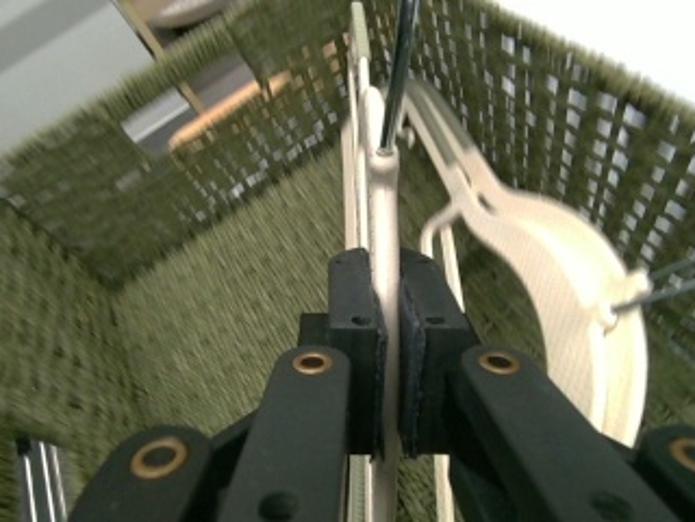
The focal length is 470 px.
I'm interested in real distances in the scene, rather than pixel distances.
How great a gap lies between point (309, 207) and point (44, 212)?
161 millimetres

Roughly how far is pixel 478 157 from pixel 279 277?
0.460ft

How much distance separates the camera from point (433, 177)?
0.992 feet

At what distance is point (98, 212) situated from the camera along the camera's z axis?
0.290 meters

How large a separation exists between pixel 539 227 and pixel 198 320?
212 millimetres

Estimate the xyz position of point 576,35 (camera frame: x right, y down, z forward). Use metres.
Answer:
(0.162, -0.160, 0.338)

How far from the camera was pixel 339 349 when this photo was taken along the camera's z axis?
3.16 inches

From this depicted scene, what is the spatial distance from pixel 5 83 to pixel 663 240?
1396mm

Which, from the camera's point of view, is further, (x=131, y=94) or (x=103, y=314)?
(x=103, y=314)

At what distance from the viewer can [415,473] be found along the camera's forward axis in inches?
8.69

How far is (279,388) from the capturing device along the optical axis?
6.7 cm

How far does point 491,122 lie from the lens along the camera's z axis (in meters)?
0.247

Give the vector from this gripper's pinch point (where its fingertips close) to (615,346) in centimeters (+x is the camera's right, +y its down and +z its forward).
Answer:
(7.6, 1.9, 3.2)

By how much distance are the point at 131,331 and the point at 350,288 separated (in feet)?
0.867

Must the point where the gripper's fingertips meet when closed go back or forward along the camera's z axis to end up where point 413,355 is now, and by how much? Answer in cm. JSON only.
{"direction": "back", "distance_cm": 3.2}

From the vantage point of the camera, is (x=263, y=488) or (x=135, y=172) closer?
(x=263, y=488)

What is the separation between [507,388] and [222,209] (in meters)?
0.299

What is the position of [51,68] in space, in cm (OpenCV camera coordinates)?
(-73.9, -47.9, 113.9)

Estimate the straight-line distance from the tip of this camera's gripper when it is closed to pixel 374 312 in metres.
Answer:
0.029

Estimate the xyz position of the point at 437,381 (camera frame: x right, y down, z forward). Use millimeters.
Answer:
(15, 21, 82)

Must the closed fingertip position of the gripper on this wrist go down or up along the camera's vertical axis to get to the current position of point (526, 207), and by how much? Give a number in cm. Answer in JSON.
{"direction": "up", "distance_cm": 2.9}

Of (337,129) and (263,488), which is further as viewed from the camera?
(337,129)

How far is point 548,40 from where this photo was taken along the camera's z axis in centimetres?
17.6

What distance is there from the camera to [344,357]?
74 mm

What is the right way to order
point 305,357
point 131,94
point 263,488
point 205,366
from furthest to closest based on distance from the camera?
point 205,366
point 131,94
point 305,357
point 263,488

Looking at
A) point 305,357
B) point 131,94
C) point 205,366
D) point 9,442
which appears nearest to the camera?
point 305,357

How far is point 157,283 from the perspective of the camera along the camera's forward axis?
32.4 cm
